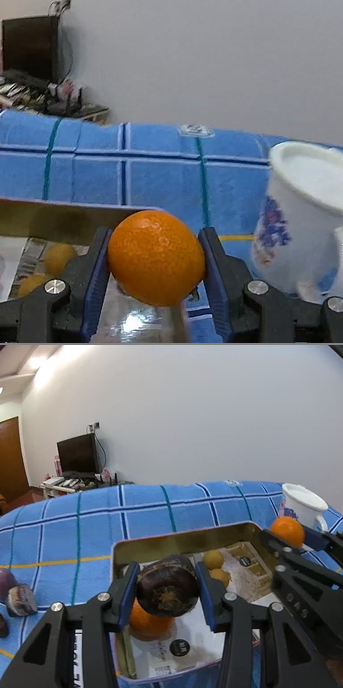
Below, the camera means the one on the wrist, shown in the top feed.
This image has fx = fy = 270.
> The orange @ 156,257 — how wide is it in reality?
About 39 mm
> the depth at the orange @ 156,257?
About 93 mm
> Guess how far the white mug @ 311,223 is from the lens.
About 150 mm
